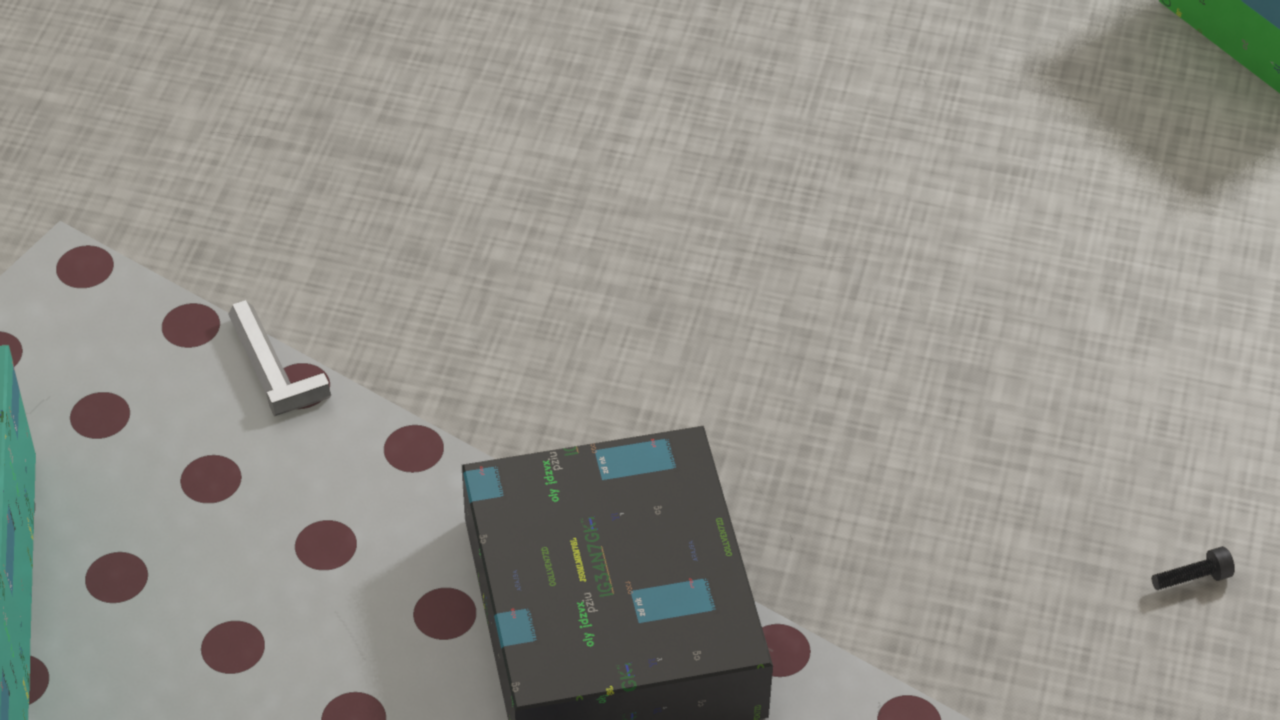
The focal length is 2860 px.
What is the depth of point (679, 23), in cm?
98.9
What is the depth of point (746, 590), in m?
0.802
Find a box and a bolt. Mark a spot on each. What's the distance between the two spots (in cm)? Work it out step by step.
Box: pixel (616, 583), depth ≈ 80.3 cm
Bolt: pixel (1211, 566), depth ≈ 83.7 cm
Offset across the image ≈ 17.4 cm
Depth offset = 83.7 - 80.3 = 3.4 cm
Total distance = √(offset across the image² + depth offset²) = √(17.4² + 3.4²) = 17.7 cm
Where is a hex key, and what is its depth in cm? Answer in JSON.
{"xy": [272, 367], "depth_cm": 87.9}
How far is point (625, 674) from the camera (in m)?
0.784
